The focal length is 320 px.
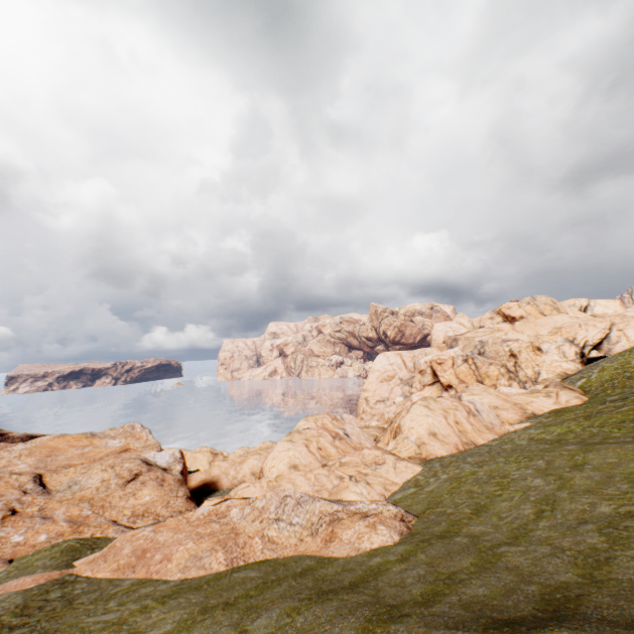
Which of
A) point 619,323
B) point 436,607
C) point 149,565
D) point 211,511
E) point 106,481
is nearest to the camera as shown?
point 436,607

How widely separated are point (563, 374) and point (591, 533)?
6626cm

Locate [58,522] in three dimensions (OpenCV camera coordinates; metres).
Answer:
(-19.60, 15.67, 24.46)

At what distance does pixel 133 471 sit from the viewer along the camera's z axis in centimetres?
3206

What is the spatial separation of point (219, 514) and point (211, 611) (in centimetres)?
915

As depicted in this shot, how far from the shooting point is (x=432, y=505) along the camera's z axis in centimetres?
1977

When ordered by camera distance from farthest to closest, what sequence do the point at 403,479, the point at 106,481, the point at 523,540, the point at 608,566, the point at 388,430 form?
1. the point at 388,430
2. the point at 106,481
3. the point at 403,479
4. the point at 523,540
5. the point at 608,566

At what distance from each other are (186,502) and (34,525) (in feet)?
36.8

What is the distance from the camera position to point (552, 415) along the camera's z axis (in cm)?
4019

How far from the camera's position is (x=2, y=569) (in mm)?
19542

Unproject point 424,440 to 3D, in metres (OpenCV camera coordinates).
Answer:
(11.10, 12.83, 33.20)

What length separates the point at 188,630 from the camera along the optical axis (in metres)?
10.3

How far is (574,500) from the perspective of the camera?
15059 millimetres

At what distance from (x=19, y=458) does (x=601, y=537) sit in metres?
53.5

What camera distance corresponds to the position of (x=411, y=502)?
21345 mm

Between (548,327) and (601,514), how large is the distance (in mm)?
75938

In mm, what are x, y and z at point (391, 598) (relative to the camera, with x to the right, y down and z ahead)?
(2209, 8344, 9545)

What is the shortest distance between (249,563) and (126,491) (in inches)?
851

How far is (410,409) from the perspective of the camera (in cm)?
3779

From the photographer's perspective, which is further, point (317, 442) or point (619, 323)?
point (619, 323)

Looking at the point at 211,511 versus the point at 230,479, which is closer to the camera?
the point at 211,511

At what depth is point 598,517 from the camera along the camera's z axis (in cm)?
1296

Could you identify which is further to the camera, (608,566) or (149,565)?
(149,565)
